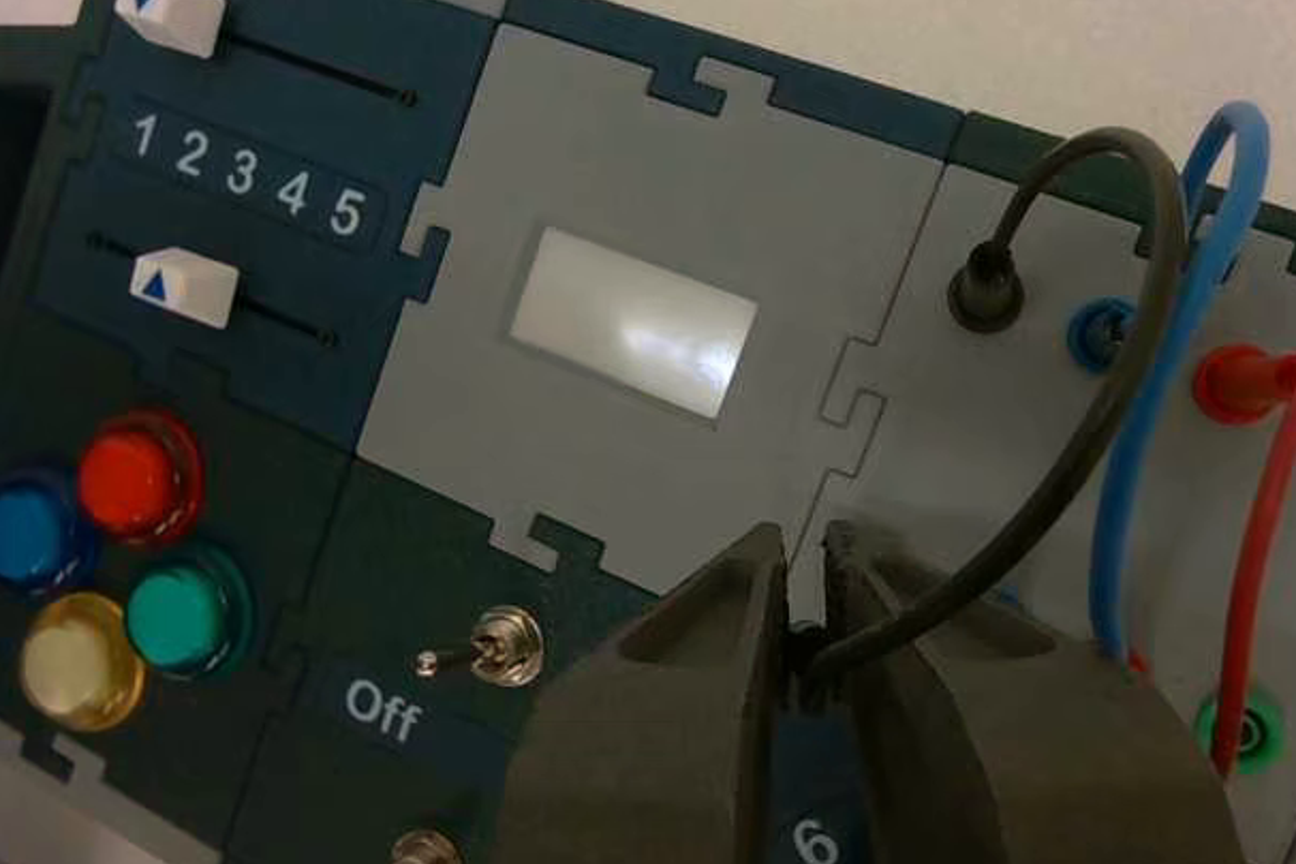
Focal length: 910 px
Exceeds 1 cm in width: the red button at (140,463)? Yes
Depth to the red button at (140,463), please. About 20.2 cm
